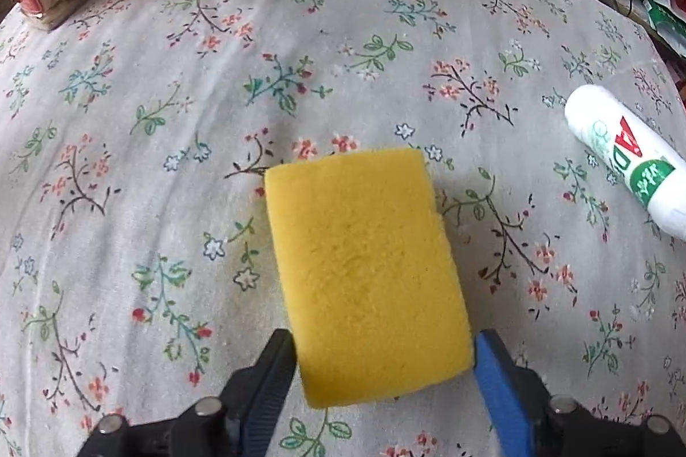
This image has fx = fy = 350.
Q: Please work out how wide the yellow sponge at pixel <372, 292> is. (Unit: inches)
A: 2 in wide.
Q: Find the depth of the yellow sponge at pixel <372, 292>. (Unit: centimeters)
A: About 11 cm from the camera.
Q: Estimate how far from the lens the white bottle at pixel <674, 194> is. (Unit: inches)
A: That's 5 in.
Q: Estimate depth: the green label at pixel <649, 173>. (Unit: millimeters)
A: 148 mm from the camera.
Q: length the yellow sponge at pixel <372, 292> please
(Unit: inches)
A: 3 in or so.
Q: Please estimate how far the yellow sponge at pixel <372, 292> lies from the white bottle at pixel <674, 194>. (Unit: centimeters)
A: ~17 cm
